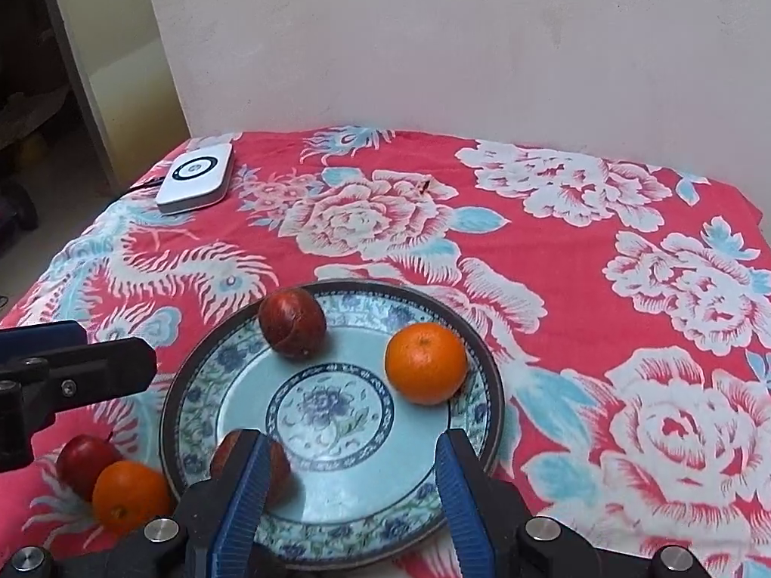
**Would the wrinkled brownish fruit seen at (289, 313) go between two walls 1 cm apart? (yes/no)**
No.

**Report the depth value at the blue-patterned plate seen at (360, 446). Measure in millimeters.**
188 mm.

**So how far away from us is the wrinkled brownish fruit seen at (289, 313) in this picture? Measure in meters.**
0.210 m.

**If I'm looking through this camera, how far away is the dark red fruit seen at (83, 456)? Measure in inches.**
6.6 in.

